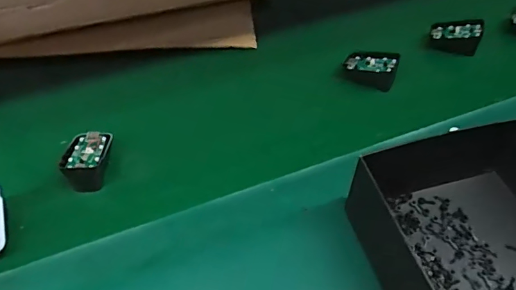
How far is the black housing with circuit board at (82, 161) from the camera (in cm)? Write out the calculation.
Edge pixels: (87, 131), (87, 192)
Actual size ≈ 6.6 cm
Size in pixels = 192 - 131 = 61 px
Focal length ≈ 450 px
Depth = focal length · actual size / size in pixels = 450 · 6.6 / 61 = 48.7 cm
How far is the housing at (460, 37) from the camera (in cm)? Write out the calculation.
Edge pixels: (429, 36), (482, 36)
Actual size ≈ 7.8 cm
Size in pixels = 482 - 429 = 53 px
Depth = focal length · actual size / size in pixels = 450 · 7.8 / 53 = 66.2 cm
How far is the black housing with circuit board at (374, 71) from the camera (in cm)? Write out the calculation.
Edge pixels: (341, 65), (398, 64)
Actual size ≈ 7.6 cm
Size in pixels = √((398 - 341)² + (65 - 64)²) = 57 px
Depth = focal length · actual size / size in pixels = 450 · 7.6 / 57 = 60.0 cm
